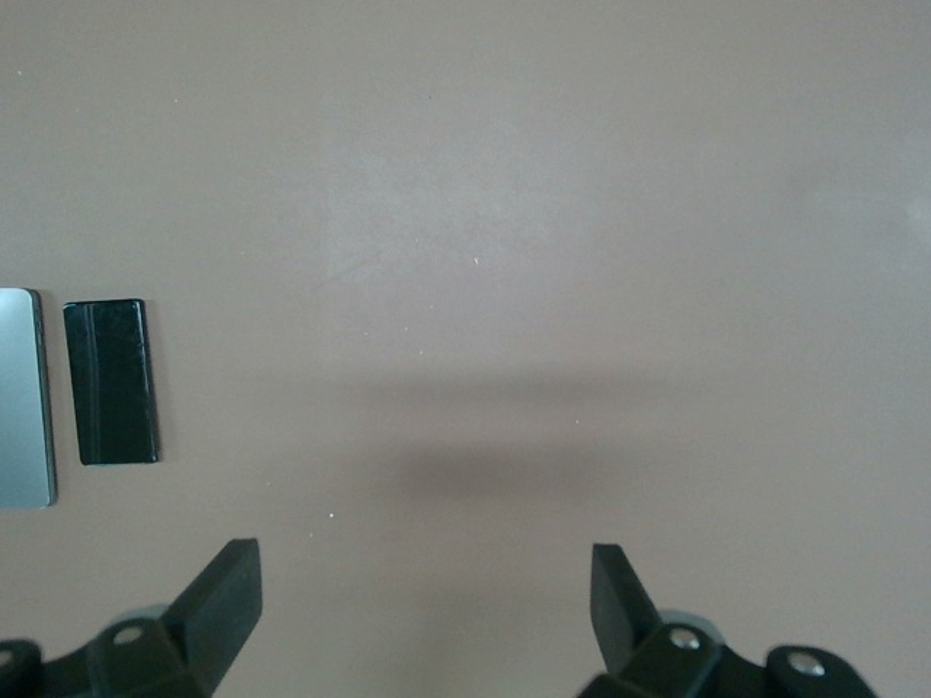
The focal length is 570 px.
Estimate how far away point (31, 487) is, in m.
0.538
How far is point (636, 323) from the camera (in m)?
0.530
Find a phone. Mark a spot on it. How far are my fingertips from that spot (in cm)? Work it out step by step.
Where the fingertips would meet: at (432, 556), depth ~ 16.4 cm
Phone: at (105, 330), depth ~ 52.4 cm
Ahead = object depth - fingertip depth = 52.4 - 16.4 = 36.0 cm
Right of the fingertips ~ -33.1 cm
Down from the fingertips ~ -7.9 cm
Distance = sqrt(ahead**2 + right**2 + down**2) = sqrt(36.0**2 + (-33.1)**2 + (-7.9)**2) = 49.5 cm
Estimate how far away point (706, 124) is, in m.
0.509
